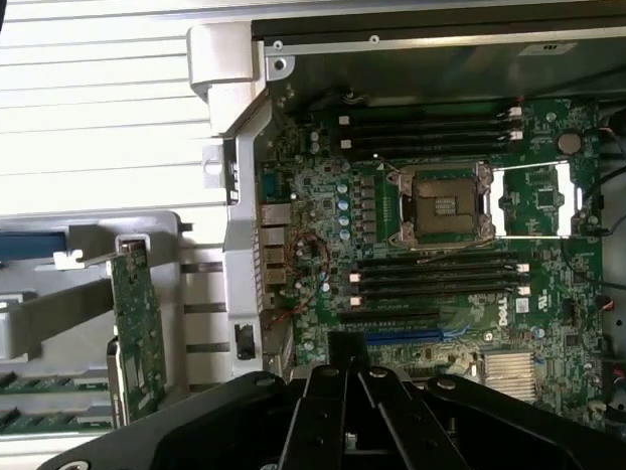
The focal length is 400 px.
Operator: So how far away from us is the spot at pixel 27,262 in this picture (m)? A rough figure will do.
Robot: 0.37 m
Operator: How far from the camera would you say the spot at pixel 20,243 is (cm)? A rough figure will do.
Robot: 29 cm
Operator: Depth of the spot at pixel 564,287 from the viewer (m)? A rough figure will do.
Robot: 0.36 m
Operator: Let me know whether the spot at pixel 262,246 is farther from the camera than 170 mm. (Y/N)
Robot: Y
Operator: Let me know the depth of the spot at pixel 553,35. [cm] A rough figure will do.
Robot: 20 cm
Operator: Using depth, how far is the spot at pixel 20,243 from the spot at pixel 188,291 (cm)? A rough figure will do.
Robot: 14 cm
